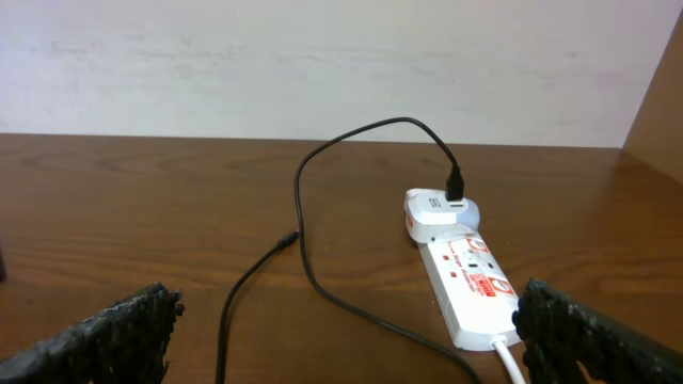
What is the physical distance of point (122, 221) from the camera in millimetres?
404

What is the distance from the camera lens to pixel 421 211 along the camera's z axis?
343mm

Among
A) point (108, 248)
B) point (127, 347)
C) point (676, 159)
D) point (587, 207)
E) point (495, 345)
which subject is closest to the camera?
point (127, 347)

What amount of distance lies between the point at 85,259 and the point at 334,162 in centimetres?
33.8

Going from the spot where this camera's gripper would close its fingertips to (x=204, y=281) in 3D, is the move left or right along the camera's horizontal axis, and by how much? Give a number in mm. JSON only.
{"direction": "left", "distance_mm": 127}

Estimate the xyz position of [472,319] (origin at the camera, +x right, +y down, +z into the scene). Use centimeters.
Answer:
(10.2, 9.8, 26.2)

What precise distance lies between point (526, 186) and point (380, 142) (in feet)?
0.798

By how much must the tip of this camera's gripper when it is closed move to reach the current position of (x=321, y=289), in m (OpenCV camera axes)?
(-0.015, 0.056, 0.222)

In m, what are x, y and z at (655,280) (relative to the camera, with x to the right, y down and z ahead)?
(0.318, 0.090, 0.344)

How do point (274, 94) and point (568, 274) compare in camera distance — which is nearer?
point (568, 274)

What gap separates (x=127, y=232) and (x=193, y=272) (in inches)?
4.54

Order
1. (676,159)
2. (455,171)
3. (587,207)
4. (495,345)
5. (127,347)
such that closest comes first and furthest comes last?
(127,347), (495,345), (455,171), (587,207), (676,159)

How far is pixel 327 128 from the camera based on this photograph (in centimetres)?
60.6

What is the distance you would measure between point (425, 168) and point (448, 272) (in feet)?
0.824

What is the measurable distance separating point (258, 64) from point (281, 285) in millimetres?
373

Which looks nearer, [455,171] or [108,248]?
[455,171]

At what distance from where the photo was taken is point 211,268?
0.341m

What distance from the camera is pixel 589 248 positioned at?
38.4 centimetres

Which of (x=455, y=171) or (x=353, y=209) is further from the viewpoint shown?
(x=353, y=209)

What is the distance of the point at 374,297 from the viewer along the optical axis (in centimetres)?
31.3

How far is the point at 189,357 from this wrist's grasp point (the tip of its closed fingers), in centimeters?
22.1

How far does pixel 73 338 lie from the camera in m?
0.065

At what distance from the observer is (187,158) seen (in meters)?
0.546

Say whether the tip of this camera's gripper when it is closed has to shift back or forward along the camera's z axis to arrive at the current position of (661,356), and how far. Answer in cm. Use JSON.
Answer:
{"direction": "back", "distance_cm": 3.7}

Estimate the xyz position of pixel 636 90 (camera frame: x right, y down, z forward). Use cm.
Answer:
(51.0, -17.1, 58.6)

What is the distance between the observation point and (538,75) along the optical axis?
1.870 ft

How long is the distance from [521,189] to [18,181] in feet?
2.317
